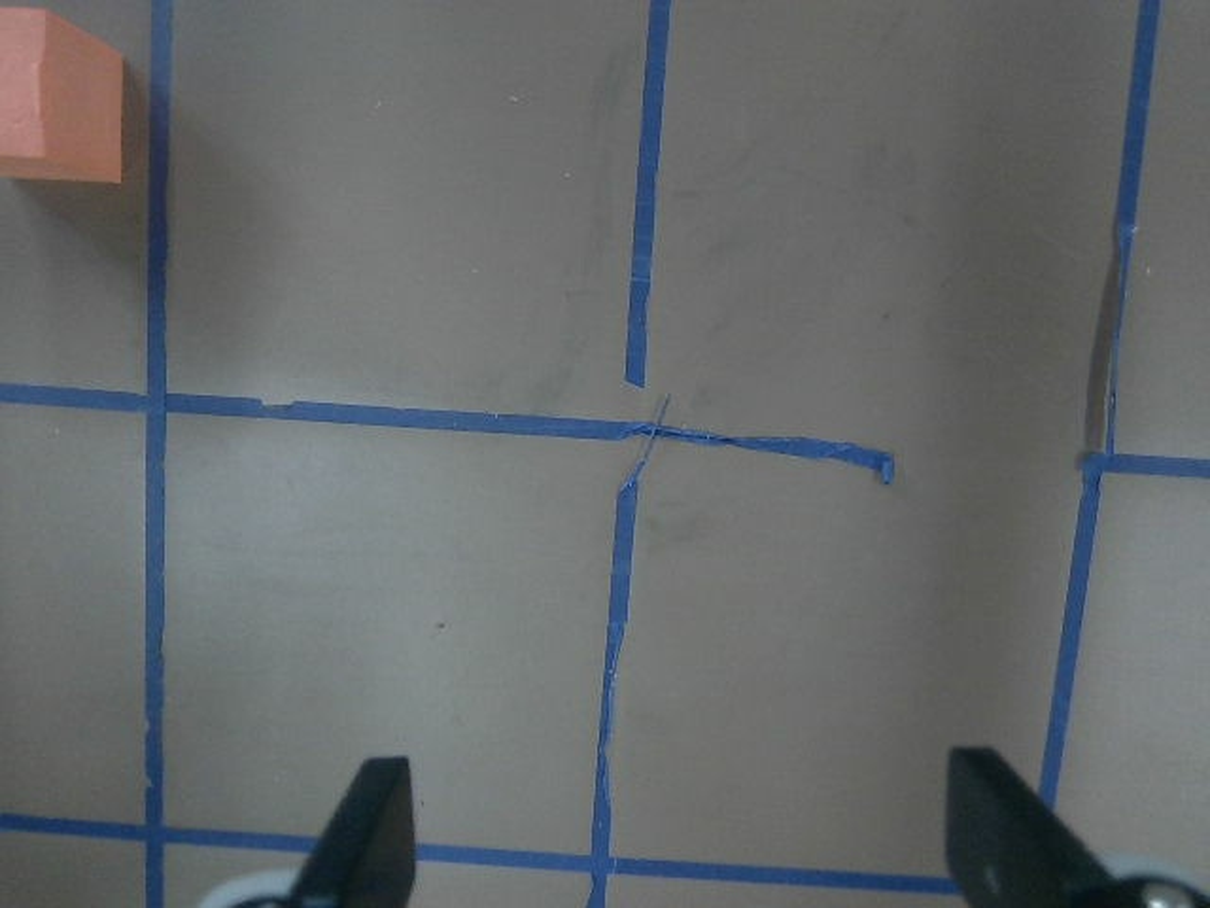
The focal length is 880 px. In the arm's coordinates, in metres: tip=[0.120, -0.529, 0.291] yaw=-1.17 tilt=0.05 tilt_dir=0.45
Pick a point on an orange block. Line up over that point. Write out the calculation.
Orange block: pixel (61, 74)
Spot straight below the gripper: (639, 536)
Offset right in the picture: about -0.251 m
Offset up in the picture: about 0.219 m
Picture right, in the arm's axes = (cos(yaw), sin(yaw)) = (cos(-1.17), sin(-1.17)) = (0.390, -0.921)
Picture up, in the arm's axes = (-sin(yaw), cos(yaw)) = (0.921, 0.390)
Move = offset right * picture right + offset up * picture up = -0.251 * (0.390, -0.921) + 0.219 * (0.921, 0.390) = (0.104, 0.317) m
Target = tip + move = (0.120, -0.529) + (0.104, 0.317) = (0.224, -0.212) m
Length of the move = sqrt(0.104^2 + 0.317^2) = 0.334 m
Lined up to begin with (within 0.02 m)? 0.334 >= 0.02, so no
